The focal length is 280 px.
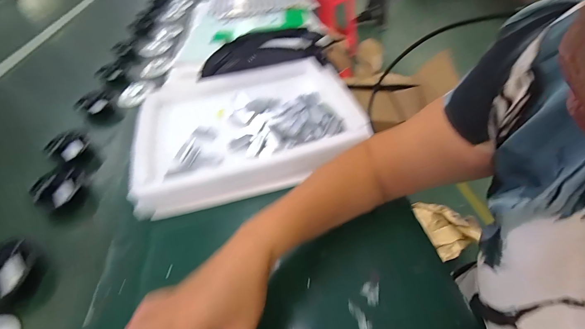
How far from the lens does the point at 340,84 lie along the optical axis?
634 millimetres

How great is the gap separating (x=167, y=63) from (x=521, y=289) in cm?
84.3

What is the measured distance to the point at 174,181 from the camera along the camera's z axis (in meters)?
0.403

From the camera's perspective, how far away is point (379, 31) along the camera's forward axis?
100.07 inches

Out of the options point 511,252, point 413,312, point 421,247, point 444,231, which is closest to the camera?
point 511,252

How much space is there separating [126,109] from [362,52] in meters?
1.413

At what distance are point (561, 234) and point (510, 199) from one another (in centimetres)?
4.4

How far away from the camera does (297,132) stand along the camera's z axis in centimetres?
46.6

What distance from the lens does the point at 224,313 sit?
0.220m

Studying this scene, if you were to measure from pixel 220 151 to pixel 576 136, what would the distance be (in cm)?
41.0

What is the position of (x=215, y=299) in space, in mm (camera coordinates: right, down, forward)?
(-61, 108, 224)

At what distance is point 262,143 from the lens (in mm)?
454

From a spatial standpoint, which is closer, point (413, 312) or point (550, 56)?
point (550, 56)

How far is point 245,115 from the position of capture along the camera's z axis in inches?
20.63

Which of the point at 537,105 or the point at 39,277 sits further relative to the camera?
the point at 39,277

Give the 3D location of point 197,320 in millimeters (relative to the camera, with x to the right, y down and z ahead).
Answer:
(-73, 119, 215)

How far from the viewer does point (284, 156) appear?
16.49 inches

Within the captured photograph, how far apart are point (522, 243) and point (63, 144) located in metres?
0.689

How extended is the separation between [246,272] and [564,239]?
21.4cm

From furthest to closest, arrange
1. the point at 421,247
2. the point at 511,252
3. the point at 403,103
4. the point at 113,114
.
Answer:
the point at 403,103
the point at 113,114
the point at 421,247
the point at 511,252

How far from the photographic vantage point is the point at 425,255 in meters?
0.326

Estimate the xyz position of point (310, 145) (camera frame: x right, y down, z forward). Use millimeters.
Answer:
(27, -29, 429)

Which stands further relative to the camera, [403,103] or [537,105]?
[403,103]
